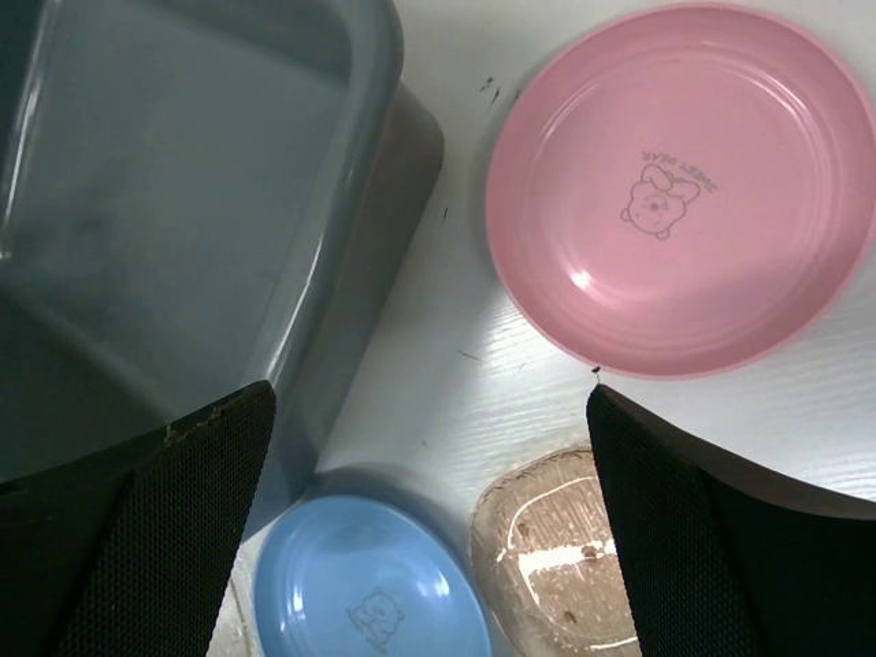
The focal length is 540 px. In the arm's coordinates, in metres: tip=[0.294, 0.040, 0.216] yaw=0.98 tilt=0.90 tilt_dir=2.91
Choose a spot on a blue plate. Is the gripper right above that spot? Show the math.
Blue plate: at (353, 581)
Where the gripper would land: (567, 344)
Error right in the picture ≈ -0.163 m
Error up in the picture ≈ -0.188 m
Picture right, in the arm's axes = (cos(yaw), sin(yaw)) = (cos(0.98), sin(0.98)) = (0.557, 0.830)
Picture up, in the arm's axes = (-sin(yaw), cos(yaw)) = (-0.830, 0.557)
Move = error right × picture right + error up × picture up = -0.163 × (0.557, 0.830) + (-0.188) × (-0.830, 0.557) = (0.065, -0.240) m
New position = tip + move = (0.294, 0.040) + (0.065, -0.240) = (0.359, -0.200) m
Distance to move = √(0.065² + (-0.240)²) = 0.249 m
Lined up (within 0.02 m)? 0.249 ≥ 0.02, so no
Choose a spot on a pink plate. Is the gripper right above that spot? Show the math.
Pink plate: at (682, 181)
Where the gripper would land: (567, 344)
Error right in the picture ≈ 0.060 m
Error up in the picture ≈ 0.092 m
Picture right, in the arm's axes = (cos(yaw), sin(yaw)) = (cos(0.98), sin(0.98)) = (0.557, 0.830)
Picture up, in the arm's axes = (-sin(yaw), cos(yaw)) = (-0.830, 0.557)
Move = error right × picture right + error up × picture up = 0.060 × (0.557, 0.830) + 0.092 × (-0.830, 0.557) = (-0.043, 0.101) m
New position = tip + move = (0.294, 0.040) + (-0.043, 0.101) = (0.251, 0.141) m
Distance to move = √((-0.043)² + 0.101²) = 0.110 m
Lined up (within 0.02 m)? 0.110 ≥ 0.02, so no
